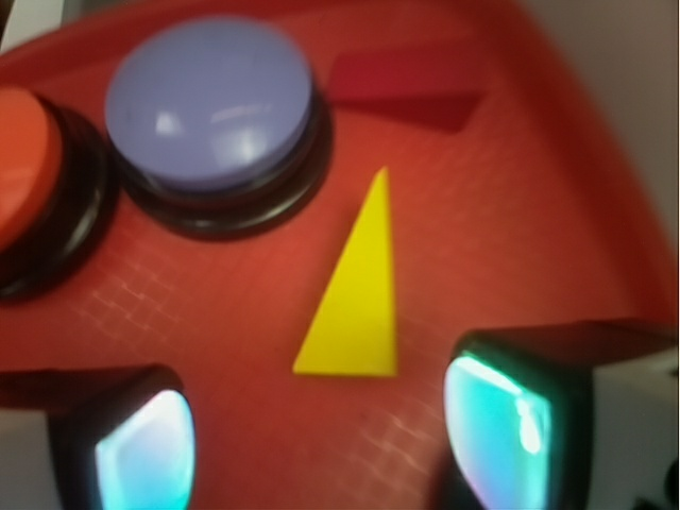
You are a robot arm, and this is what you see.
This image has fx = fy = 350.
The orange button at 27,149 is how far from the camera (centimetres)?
10.5

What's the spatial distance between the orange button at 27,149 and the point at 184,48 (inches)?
2.5

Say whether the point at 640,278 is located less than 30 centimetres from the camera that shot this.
Yes.

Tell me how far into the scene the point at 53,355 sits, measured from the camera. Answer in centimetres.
11.8

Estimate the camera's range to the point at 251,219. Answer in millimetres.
125

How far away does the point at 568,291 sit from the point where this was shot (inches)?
5.3

